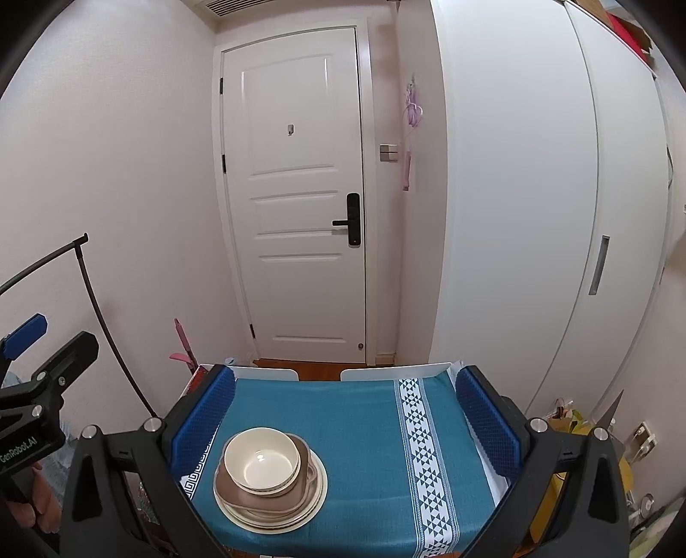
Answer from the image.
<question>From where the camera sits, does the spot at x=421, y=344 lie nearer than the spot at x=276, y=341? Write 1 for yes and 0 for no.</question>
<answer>1</answer>
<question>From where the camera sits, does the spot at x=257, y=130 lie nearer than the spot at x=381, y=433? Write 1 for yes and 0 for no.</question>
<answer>0</answer>
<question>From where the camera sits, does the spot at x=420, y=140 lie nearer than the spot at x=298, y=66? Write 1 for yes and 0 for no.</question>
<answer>1</answer>
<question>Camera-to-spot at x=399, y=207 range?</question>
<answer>Depth: 143.0 centimetres.</answer>
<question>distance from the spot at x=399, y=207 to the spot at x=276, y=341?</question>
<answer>Straight line: 126.7 centimetres.</answer>
